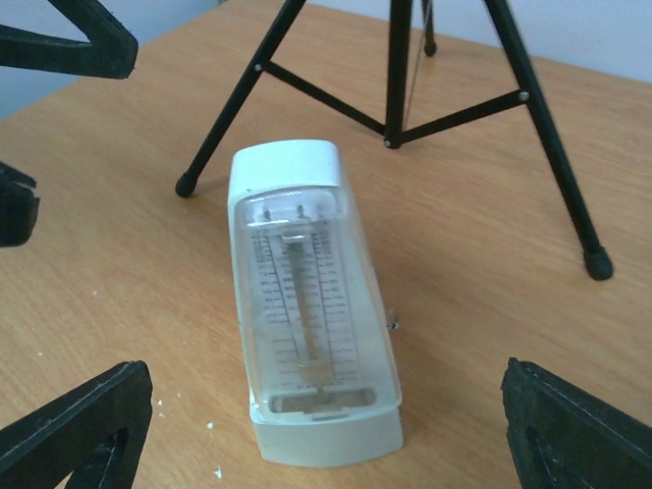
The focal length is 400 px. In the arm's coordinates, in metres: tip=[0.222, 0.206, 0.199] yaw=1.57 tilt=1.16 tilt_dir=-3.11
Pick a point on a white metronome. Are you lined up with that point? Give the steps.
White metronome: pixel (324, 389)
Spot straight below the gripper: below the image
Offset right in the image ≈ -0.009 m
Offset up in the image ≈ 0.040 m
Image right, in the arm's axes = (cos(yaw), sin(yaw)) = (cos(1.57), sin(1.57)) = (0.001, 1.000)
Image up, in the arm's axes = (-sin(yaw), cos(yaw)) = (-1.000, 0.001)
Move = offset right × image right + offset up × image up = -0.009 × (0.001, 1.000) + 0.040 × (-1.000, 0.001) = (-0.040, -0.009) m
Goal = tip + move = (0.222, 0.206) + (-0.040, -0.009) = (0.182, 0.197) m
Distance to move = √((-0.040)² + (-0.009)²) = 0.041 m
Lined up (within 0.02 m)? 0.041 ≥ 0.02, so no
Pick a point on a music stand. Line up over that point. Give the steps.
Music stand: pixel (598, 265)
Spot straight below the gripper: below the image
Offset right in the image ≈ 0.199 m
Offset up in the image ≈ 0.150 m
Image right, in the arm's axes = (cos(yaw), sin(yaw)) = (cos(1.57), sin(1.57)) = (0.001, 1.000)
Image up, in the arm's axes = (-sin(yaw), cos(yaw)) = (-1.000, 0.001)
Move = offset right × image right + offset up × image up = 0.199 × (0.001, 1.000) + 0.150 × (-1.000, 0.001) = (-0.150, 0.199) m
Goal = tip + move = (0.222, 0.206) + (-0.150, 0.199) = (0.072, 0.405) m
Distance to move = √((-0.150)² + 0.199²) = 0.249 m
Already lined up (within 0.02 m)? 0.249 ≥ 0.02, so no
